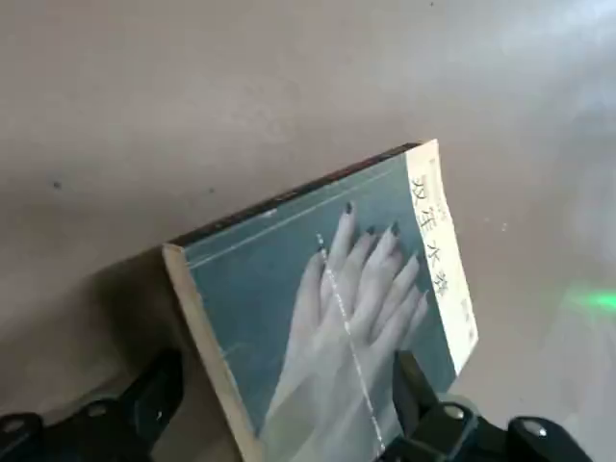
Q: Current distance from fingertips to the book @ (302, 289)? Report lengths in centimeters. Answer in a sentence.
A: Measured at the fingertips, my distance to the book @ (302, 289) is 2.9 cm.
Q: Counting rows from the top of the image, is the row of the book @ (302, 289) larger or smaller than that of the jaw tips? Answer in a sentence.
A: The row number is smaller for the book @ (302, 289).
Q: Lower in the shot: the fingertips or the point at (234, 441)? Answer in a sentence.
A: The point at (234, 441) is lower in the shot.
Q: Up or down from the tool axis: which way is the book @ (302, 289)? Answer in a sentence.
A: In the gripper's own frame, the vertical direction toward the book @ (302, 289) is up.
